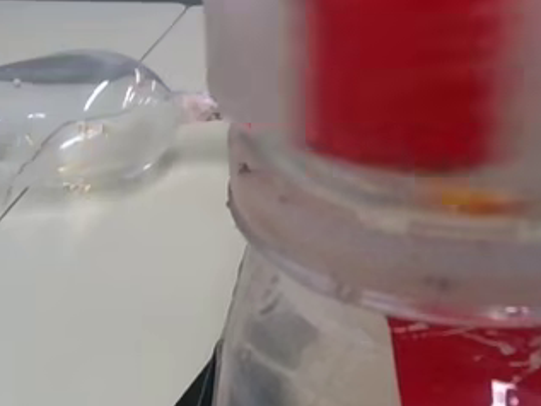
Q: Let me know the depth of the surface at [185, 116]. Answer in a sentence.
A: It's 15.7 inches away.
Q: Between the surface at [14, 171] and the surface at [79, 345], which is further from where the shot was taken? Tell me briefly.
A: the surface at [14, 171]
Q: Of the surface at [139, 197] and the surface at [113, 398], which is a longer way from the camera? Answer in a sentence.
A: It would be the surface at [139, 197].
